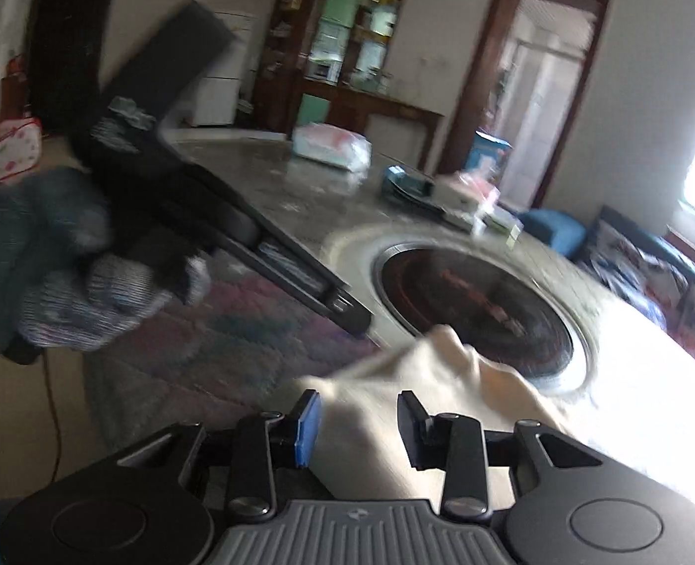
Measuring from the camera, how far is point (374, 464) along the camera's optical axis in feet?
0.483

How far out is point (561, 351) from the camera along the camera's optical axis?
31.9 centimetres

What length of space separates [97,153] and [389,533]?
0.468 ft

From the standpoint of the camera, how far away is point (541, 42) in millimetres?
3331

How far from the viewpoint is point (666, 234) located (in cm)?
162.0

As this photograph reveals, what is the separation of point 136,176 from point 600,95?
2.419 metres

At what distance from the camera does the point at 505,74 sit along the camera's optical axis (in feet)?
11.263

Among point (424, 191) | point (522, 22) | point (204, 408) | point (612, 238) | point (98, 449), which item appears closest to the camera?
point (98, 449)

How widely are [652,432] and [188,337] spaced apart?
39.6 centimetres

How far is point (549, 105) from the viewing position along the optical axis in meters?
3.696

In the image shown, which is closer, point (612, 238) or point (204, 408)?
point (204, 408)

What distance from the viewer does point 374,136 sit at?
8.585ft

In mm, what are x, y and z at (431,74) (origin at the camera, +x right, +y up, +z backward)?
(631, 1620, -2468)

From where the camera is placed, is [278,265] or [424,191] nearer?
[278,265]

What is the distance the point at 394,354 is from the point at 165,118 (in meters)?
0.188

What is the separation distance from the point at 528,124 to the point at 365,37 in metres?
2.248

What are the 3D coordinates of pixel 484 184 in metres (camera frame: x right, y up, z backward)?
(0.240, 0.175, -0.602)

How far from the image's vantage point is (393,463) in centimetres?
14.7

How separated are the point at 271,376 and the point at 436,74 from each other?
9.398ft

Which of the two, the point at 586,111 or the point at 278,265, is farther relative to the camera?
the point at 586,111

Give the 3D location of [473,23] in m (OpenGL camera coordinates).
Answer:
(0.897, 1.925, -2.097)

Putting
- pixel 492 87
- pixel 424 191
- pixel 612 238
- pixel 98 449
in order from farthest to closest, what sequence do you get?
pixel 492 87, pixel 612 238, pixel 424 191, pixel 98 449

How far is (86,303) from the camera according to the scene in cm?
12.7
